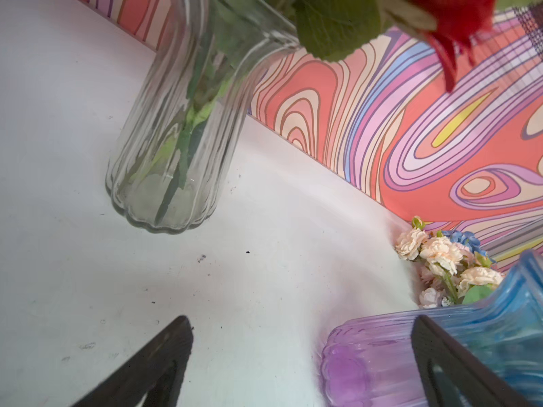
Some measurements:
To keep the vase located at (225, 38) from colliding with the green leaf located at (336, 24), which sideways direction in the image should it not be moved, right or left?
[a] right
[b] left
Answer:
a
Would sliding the vase leftward in the image start closing the horizontal gap to the green leaf?
[a] yes
[b] no
Answer:
b
